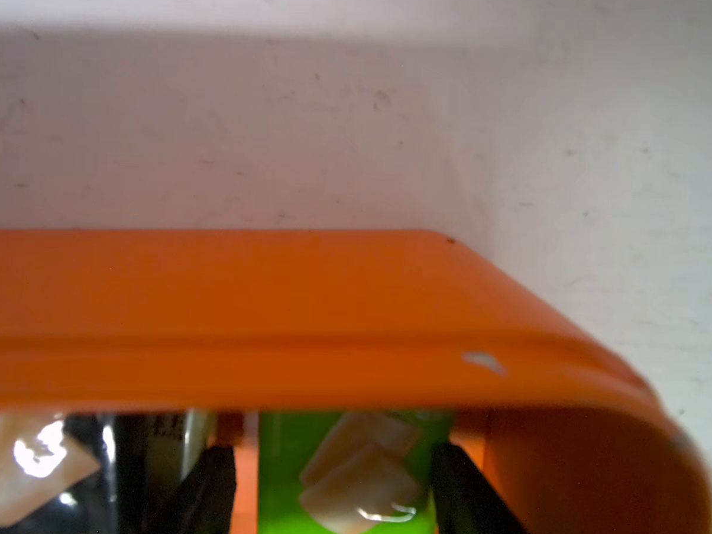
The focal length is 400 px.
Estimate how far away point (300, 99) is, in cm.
8.6
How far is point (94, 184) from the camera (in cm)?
8.8
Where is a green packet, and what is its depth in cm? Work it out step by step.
Location: (346, 507)
Edges: (258, 504), (433, 504)
Apparent size = 433 − 258 = 175 px
True size ≈ 3.6 cm
Depth = focal length × true size ÷ apparent size = 400 × 3.6 ÷ 175 = 8.2 cm
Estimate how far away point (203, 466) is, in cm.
8.4
